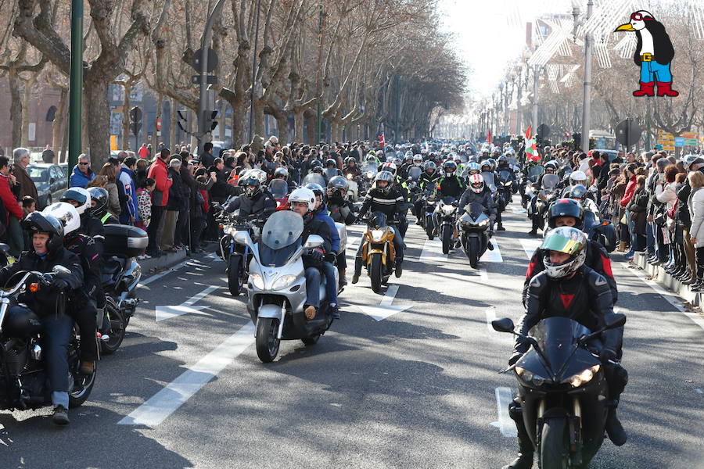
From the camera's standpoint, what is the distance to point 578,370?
5.98 m

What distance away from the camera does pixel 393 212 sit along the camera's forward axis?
17.3 m

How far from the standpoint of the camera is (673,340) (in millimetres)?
11898

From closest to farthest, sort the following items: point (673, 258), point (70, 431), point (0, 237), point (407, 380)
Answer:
point (70, 431) < point (407, 380) < point (0, 237) < point (673, 258)

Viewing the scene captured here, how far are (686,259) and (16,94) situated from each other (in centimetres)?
2849

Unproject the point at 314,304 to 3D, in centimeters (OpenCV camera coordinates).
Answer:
(-33, 61, 1045)

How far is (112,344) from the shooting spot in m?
10.4

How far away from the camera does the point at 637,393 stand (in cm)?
913

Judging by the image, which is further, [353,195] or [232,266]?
[353,195]

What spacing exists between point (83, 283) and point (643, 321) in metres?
7.24

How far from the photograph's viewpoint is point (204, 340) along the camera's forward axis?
11.3 m

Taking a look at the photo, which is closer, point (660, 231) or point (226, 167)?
point (660, 231)

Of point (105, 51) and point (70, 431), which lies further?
point (105, 51)

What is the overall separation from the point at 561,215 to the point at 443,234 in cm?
1305

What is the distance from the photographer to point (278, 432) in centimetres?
763

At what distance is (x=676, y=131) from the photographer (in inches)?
2874

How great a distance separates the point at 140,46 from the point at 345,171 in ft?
78.5

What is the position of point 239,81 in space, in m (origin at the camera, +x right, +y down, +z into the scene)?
(-3.45, -4.70, 36.78)

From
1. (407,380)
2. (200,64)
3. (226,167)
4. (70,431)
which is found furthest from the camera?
(200,64)

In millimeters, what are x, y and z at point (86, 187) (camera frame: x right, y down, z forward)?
(-3482, -621, 15688)

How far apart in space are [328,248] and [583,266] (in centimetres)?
506

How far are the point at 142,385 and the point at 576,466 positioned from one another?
4059 mm

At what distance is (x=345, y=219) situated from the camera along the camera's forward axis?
596 inches
